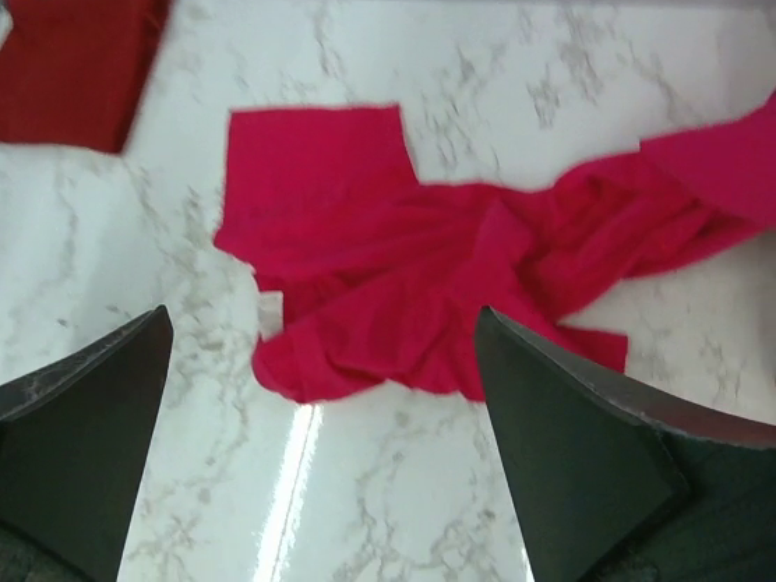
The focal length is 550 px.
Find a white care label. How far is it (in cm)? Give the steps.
Pixel: (268, 299)
Opposite edges: (270, 292), (270, 337)
Apparent size = 337 - 292 = 45 px
Actual size ≈ 4.2 cm
Depth = focal length · actual size / apparent size = 550 · 4.2 / 45 = 51.3 cm
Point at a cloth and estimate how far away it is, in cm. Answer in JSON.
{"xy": [64, 80], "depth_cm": 64.4}
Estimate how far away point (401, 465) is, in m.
0.452
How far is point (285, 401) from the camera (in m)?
0.495
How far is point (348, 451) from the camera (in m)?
0.467
